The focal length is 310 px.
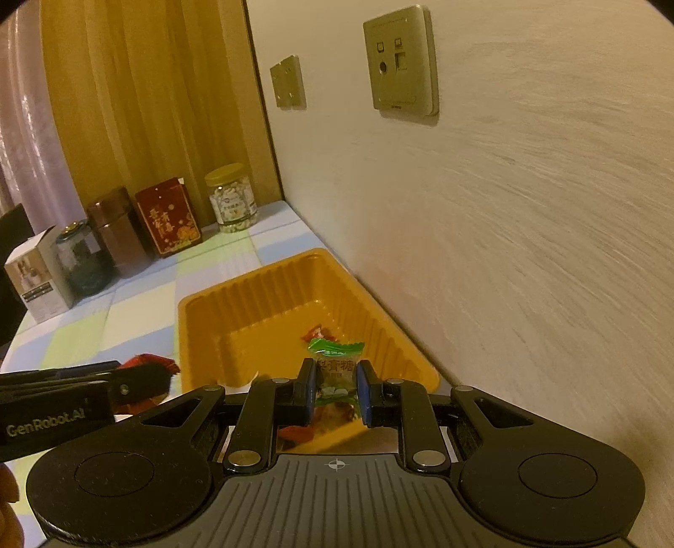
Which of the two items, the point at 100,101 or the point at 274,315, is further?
the point at 100,101

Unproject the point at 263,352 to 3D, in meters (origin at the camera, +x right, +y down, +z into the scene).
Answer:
(-0.089, 0.075, 0.381)

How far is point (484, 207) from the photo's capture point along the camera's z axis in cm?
18.6

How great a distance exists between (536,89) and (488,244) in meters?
0.11

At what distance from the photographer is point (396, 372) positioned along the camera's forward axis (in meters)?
0.29

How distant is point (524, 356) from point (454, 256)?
0.10 m

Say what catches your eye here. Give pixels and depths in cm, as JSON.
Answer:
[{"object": "small green candy", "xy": [335, 371], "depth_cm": 13.6}]

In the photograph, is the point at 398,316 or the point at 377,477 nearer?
the point at 377,477

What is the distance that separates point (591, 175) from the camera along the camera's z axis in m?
0.10

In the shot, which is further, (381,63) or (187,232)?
(187,232)

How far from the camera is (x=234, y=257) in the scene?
0.59 m

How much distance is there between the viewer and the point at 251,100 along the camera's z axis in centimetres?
62.2

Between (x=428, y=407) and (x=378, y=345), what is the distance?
0.764ft

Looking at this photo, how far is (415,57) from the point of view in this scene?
0.17 metres

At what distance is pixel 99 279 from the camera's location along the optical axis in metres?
0.58

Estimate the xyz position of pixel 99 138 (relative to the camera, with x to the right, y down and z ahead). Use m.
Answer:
(-0.539, -0.352, 0.508)

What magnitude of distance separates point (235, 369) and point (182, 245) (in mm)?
413

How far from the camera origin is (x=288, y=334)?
40.1 cm
